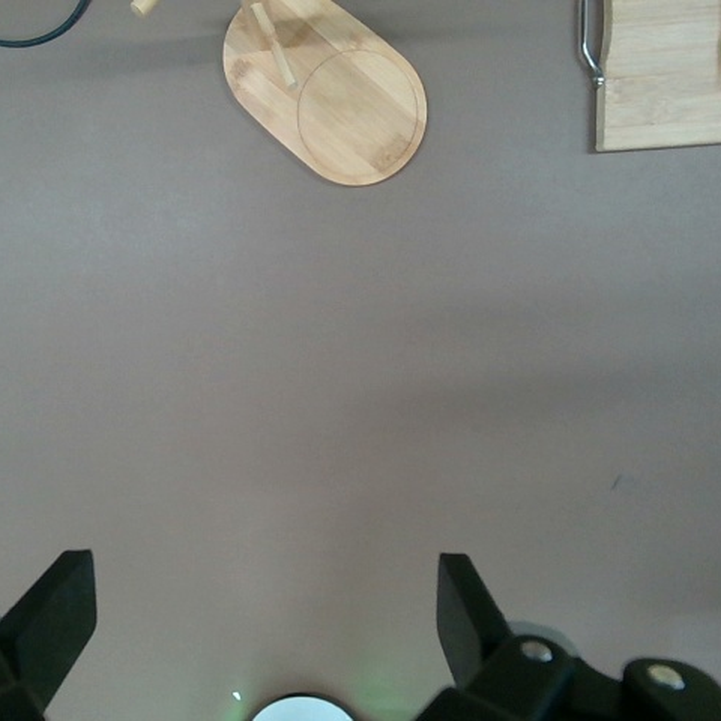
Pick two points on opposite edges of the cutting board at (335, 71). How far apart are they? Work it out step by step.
True size ≈ 13.4 cm
Opposite edges: (278, 138), (370, 32)
Size in pixels = √((370 - 278)² + (138 - 32)²) = 140 px
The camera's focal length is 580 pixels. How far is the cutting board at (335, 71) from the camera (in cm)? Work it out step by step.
Distance from the camera = focal length × true size / size in pixels = 580 × 13.4 / 140 = 55.5 cm
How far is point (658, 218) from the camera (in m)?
0.60
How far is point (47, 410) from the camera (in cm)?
65.1
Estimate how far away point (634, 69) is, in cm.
55.9
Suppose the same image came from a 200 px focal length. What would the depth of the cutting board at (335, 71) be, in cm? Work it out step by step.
Distance from the camera = focal length × true size / size in pixels = 200 × 13.4 / 140 = 19.1 cm
